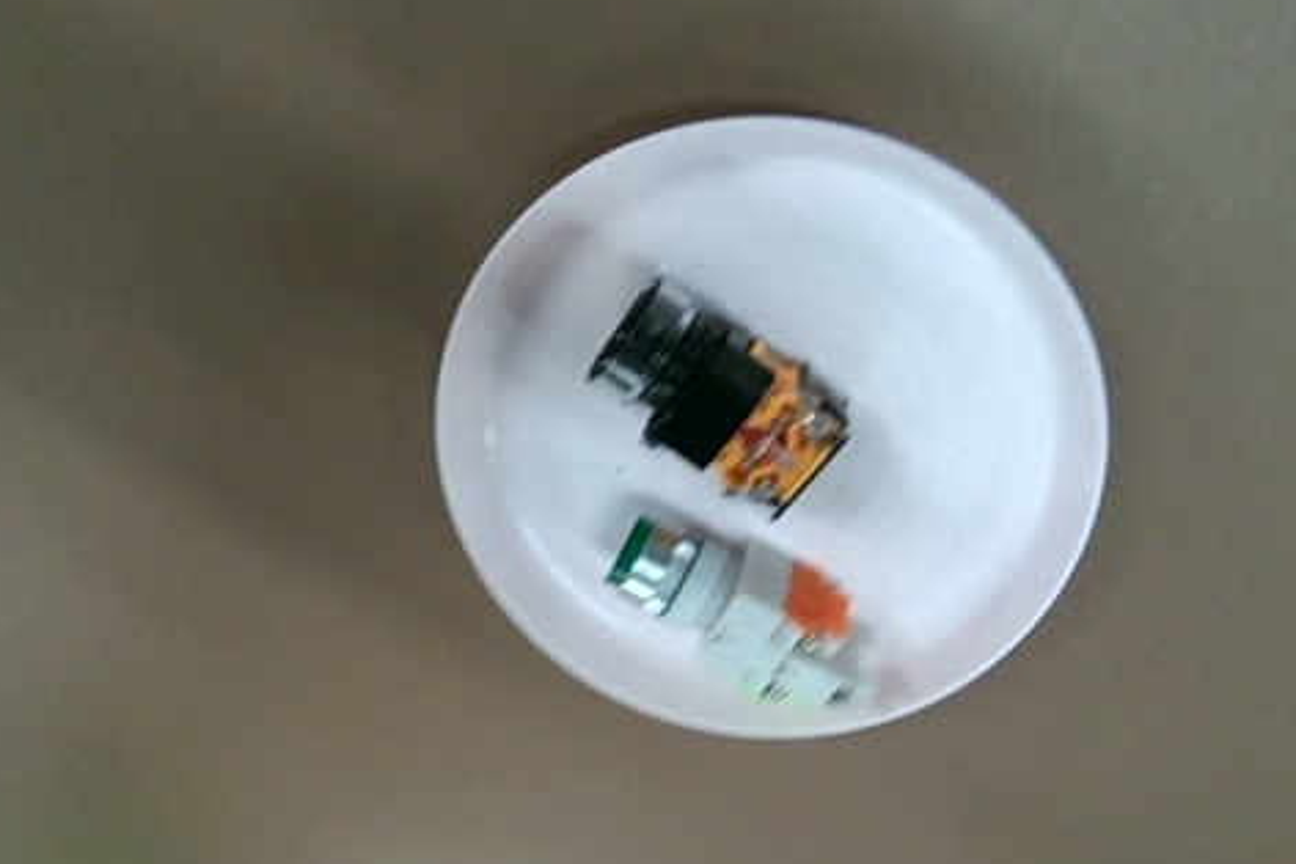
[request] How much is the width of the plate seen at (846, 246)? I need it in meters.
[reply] 0.186 meters
